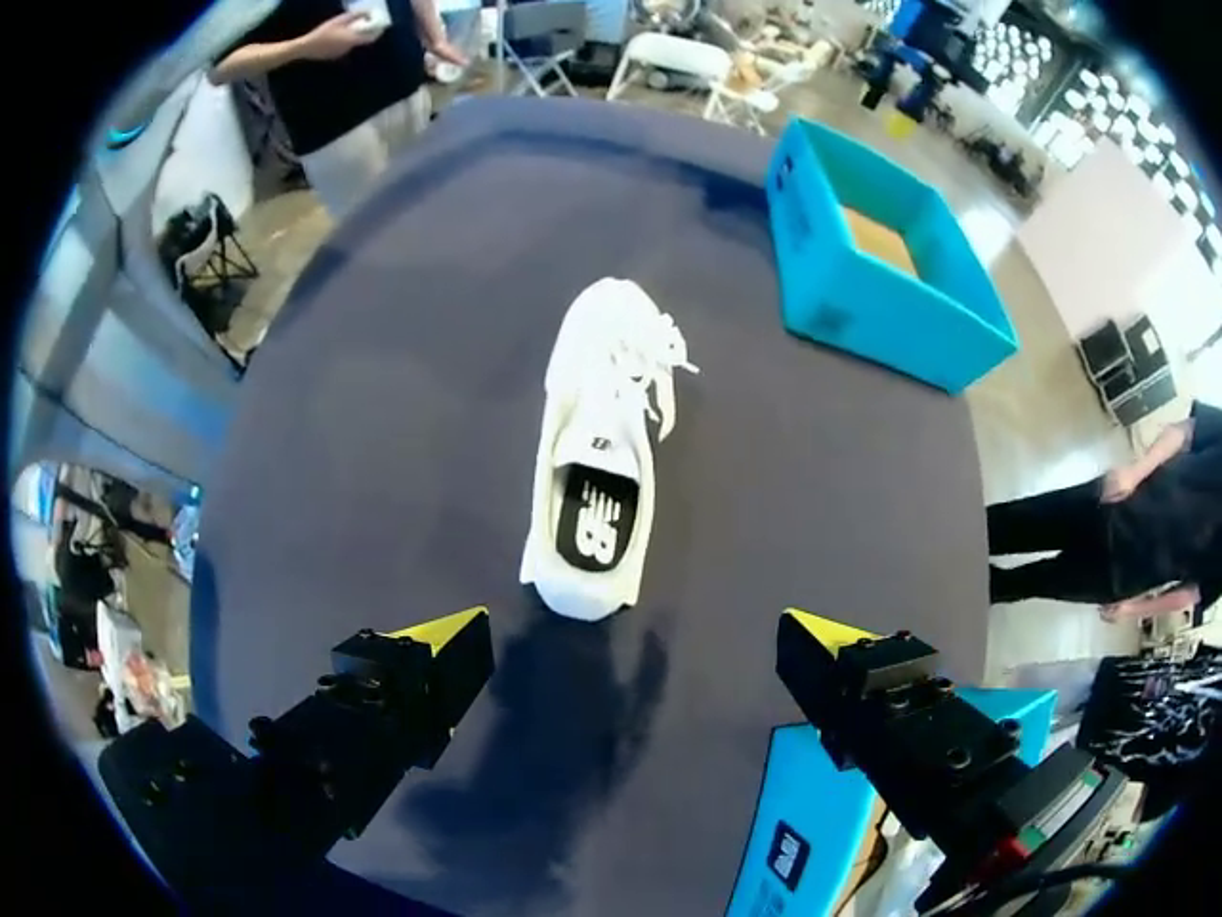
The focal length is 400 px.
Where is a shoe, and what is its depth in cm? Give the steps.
Position in the image: (600, 457)
Edges: (541, 433), (653, 463)
Size in pixels = sqrt((653 - 541)^2 + (463 - 433)^2) = 116 px
Physical size ≈ 7.4 cm
Depth = focal length * physical size / size in pixels = 400 * 7.4 / 116 = 25.5 cm
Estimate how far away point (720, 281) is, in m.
0.426
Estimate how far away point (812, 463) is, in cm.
37.1
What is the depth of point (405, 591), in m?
0.281
